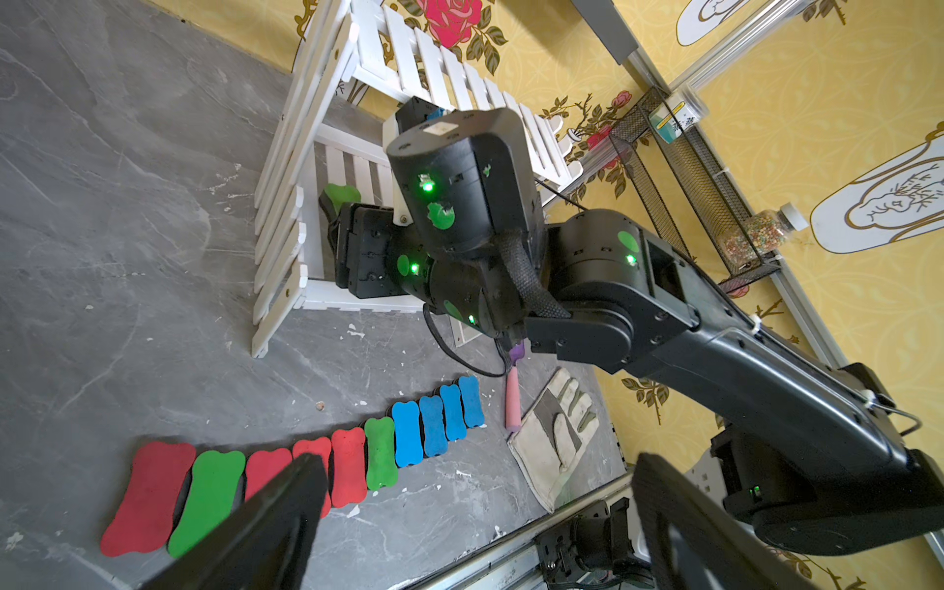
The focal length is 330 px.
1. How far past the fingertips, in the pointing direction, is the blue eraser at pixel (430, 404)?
Estimated 275 mm.
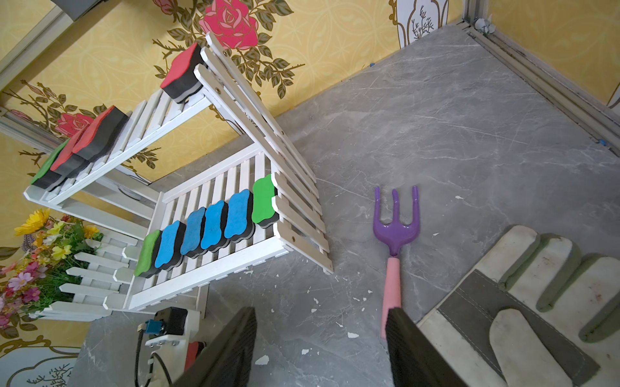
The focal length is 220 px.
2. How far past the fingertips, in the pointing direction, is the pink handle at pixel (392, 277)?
Estimated 165 mm.
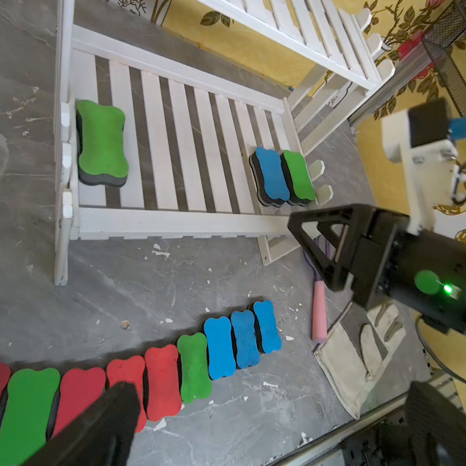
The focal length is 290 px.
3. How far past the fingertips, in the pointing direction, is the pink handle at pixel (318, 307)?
Estimated 339 mm.
